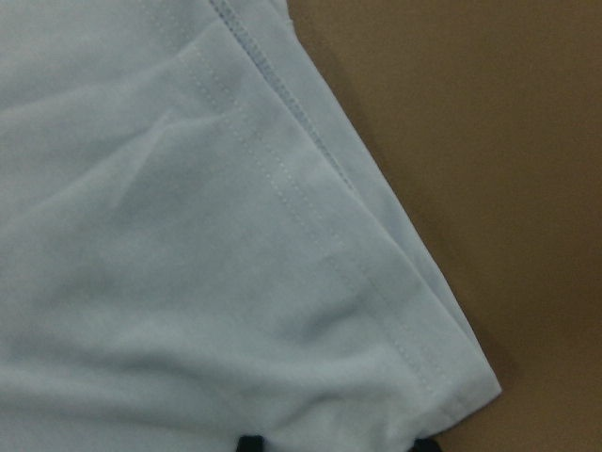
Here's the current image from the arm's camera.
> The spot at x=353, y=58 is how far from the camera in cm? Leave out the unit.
15.6
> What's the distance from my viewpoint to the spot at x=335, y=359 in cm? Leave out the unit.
14.6
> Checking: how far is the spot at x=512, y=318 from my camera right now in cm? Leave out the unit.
15.0
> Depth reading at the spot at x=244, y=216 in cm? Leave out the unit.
15.1
